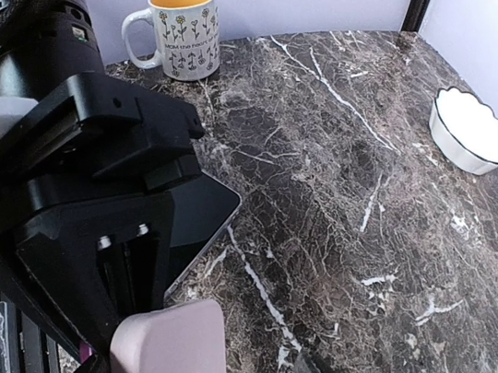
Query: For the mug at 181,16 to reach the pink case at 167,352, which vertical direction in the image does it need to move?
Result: Down
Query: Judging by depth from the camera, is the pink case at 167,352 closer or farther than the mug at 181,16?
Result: Closer
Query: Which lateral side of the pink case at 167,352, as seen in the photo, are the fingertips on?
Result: Right
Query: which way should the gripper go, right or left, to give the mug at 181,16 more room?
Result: Right
